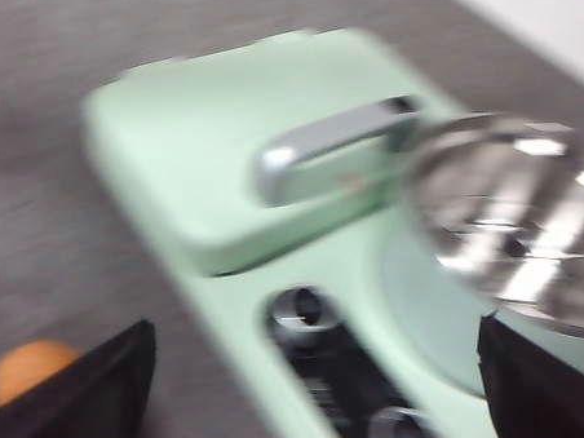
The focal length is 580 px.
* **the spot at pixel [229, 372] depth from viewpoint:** 381 millimetres
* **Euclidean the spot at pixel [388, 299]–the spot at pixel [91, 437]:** 270 millimetres
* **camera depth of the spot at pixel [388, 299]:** 351 millimetres
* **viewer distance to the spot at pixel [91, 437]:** 97 millimetres
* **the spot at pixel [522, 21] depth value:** 739 millimetres
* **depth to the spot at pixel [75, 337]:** 382 millimetres
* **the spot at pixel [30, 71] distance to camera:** 546 millimetres
